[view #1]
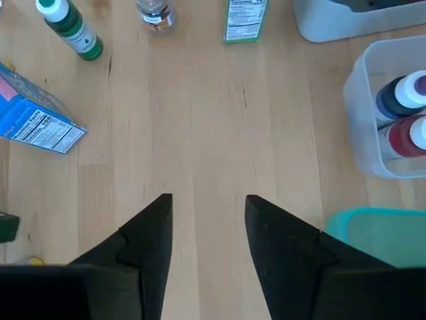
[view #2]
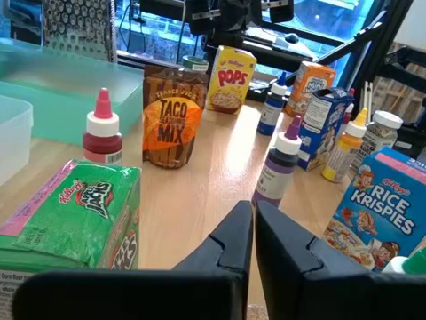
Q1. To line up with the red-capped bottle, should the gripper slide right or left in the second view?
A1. left

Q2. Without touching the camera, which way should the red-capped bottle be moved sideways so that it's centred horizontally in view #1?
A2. left

